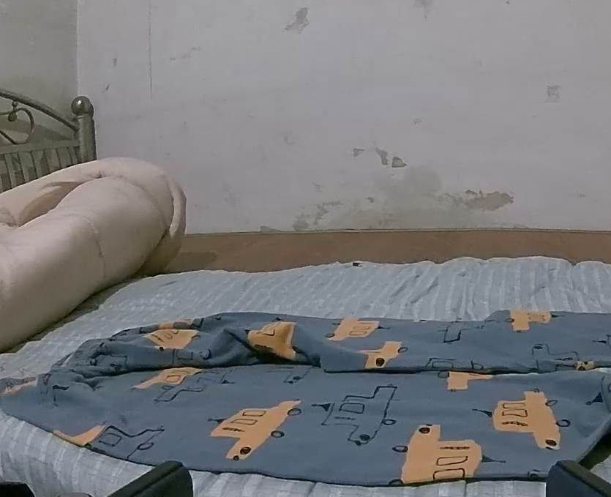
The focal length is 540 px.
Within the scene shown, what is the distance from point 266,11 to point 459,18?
0.659 m

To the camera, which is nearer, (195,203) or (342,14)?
(342,14)

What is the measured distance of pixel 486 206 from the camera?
1.655 m

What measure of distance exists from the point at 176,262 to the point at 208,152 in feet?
2.053

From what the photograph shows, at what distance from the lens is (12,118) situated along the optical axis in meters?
1.800

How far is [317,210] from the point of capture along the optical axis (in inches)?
73.65

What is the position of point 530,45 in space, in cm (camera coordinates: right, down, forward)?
(66.5, -65.2, 151.6)

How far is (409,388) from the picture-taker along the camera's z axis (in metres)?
0.438

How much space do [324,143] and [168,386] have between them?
56.71 inches

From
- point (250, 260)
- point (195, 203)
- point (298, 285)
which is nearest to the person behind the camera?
point (298, 285)

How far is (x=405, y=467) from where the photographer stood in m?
0.304

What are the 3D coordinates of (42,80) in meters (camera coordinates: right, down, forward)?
(-1.047, -0.693, 1.934)

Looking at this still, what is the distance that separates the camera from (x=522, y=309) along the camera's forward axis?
605 mm

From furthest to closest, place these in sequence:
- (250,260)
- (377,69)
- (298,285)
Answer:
(377,69), (250,260), (298,285)

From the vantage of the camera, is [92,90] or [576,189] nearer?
[576,189]

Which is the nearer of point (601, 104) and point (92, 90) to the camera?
point (601, 104)

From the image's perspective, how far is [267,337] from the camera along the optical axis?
52.0 centimetres

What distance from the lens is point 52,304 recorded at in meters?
0.765

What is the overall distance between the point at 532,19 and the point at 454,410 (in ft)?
4.970

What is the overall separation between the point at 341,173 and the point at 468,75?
0.527 metres

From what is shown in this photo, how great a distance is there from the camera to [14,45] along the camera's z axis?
1.771 metres

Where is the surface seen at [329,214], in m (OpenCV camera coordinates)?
(0.080, -0.117, 1.858)

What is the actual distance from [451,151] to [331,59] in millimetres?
504
